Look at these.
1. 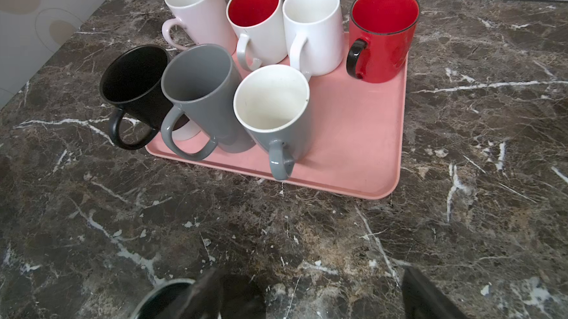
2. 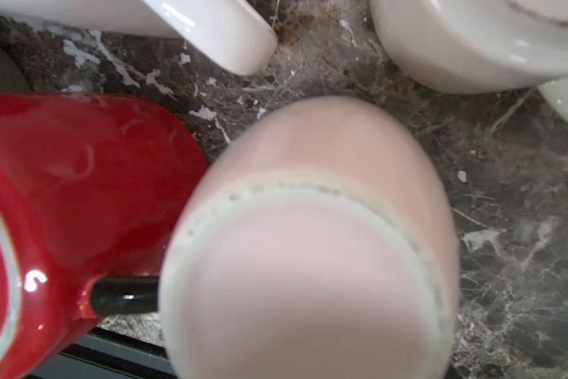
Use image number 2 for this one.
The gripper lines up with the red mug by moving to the left.
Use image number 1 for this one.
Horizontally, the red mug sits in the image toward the right.
